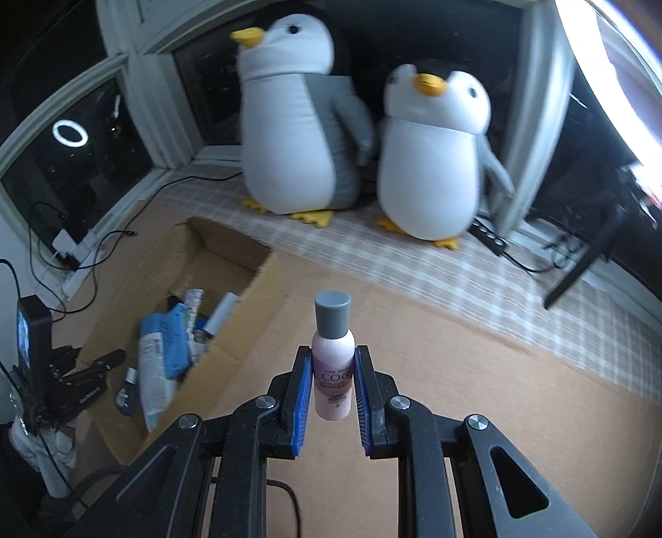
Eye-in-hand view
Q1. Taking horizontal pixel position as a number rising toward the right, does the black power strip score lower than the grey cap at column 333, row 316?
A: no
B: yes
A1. A

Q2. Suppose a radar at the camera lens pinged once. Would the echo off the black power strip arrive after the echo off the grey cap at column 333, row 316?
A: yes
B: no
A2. A

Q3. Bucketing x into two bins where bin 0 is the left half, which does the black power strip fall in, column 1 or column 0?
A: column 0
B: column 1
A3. B

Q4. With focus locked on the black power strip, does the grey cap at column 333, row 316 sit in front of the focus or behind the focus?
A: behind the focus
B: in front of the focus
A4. B

